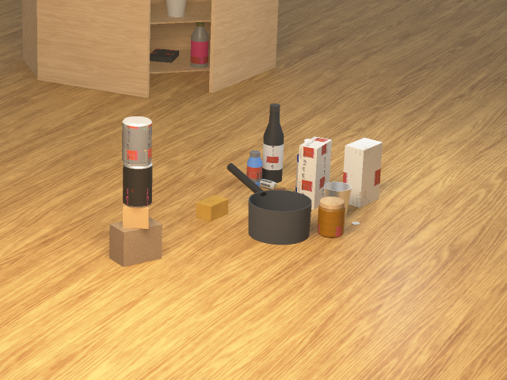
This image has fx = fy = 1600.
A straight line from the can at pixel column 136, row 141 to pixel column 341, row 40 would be 2.50 metres long.
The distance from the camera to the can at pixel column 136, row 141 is 3.95 metres.
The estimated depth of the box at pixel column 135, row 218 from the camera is 4.03 metres.
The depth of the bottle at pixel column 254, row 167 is 4.63 metres.
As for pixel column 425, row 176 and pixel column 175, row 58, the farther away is pixel column 175, row 58.
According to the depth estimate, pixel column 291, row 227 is 4.22 metres from the camera.
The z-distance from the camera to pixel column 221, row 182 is 4.68 metres.
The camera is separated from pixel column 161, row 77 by 5.73 metres.
